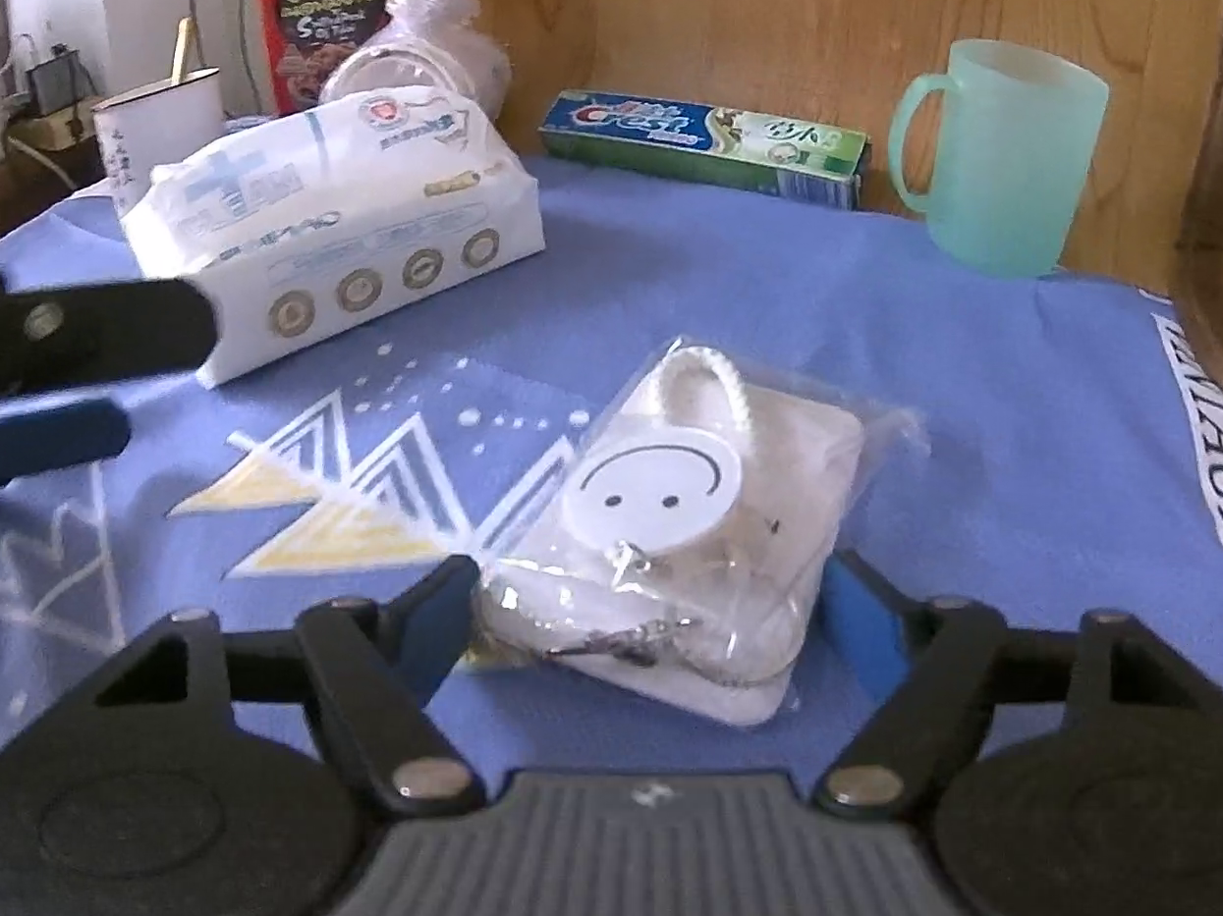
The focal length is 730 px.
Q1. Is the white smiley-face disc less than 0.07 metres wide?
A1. Yes.

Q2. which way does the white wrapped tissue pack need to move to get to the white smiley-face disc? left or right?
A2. right

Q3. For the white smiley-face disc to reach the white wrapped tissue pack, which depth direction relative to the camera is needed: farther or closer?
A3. farther

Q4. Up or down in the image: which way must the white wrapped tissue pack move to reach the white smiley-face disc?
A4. down

